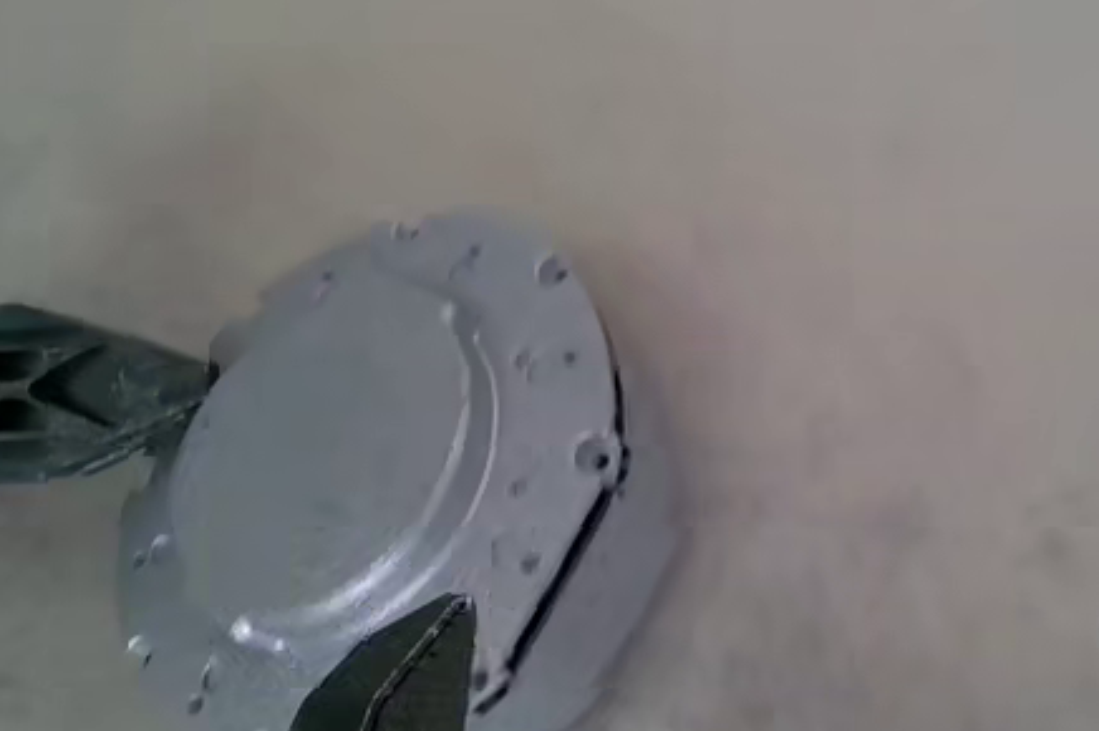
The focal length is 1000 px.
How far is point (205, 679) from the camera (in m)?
0.15
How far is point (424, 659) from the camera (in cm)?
8.7
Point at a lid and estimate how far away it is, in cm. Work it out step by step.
Location: (344, 462)
Edges: (151, 685), (621, 375)
Apparent span = √((621 - 151)² + (685 - 375)²) = 563 px
True span ≈ 8.8 cm
Depth = focal length · true span / apparent span = 1000 · 8.8 / 563 = 15.6 cm
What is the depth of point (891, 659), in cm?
14.0
